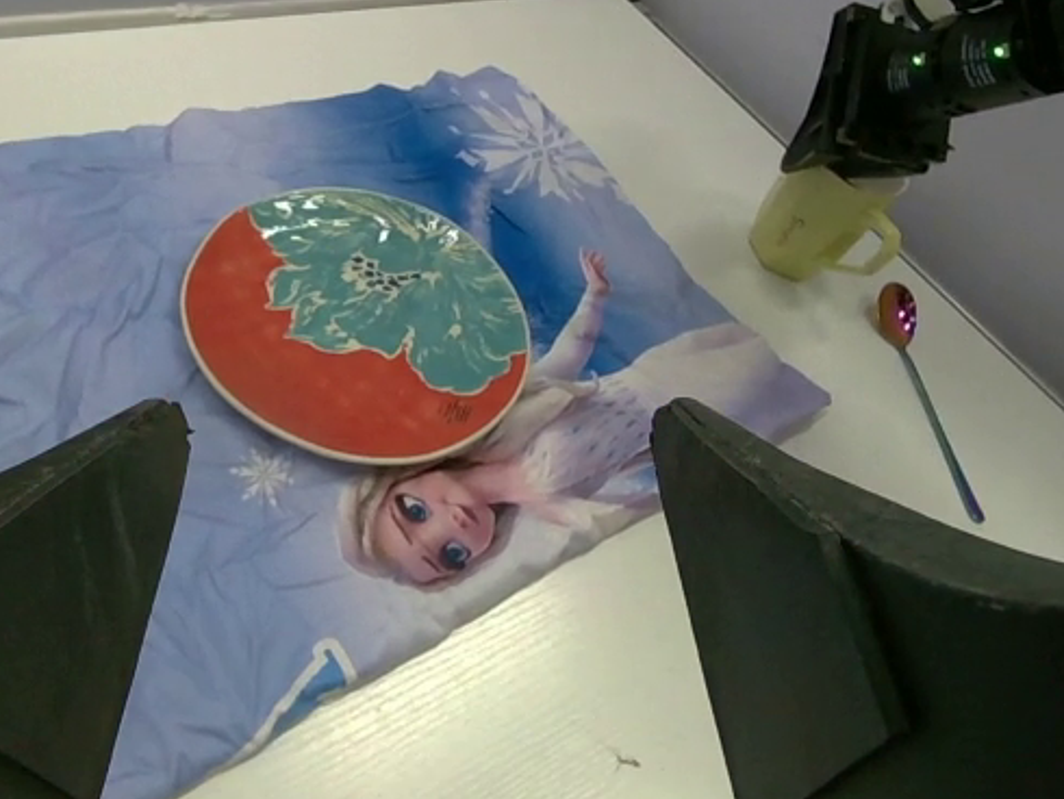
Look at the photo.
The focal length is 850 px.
**Is there a spoon in this image?**
Yes

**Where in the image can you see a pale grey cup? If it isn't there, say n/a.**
n/a

**Where in the image can you see the cup? If it isn't there, say n/a.**
815,222

**To pick up the plate at 355,320, how wide is it across? No need to be exact. Say it as you would aloud. If it isn't there, say n/a.**
Twenty-one centimetres

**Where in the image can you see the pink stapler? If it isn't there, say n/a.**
n/a

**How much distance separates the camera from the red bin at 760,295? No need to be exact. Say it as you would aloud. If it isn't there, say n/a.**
n/a

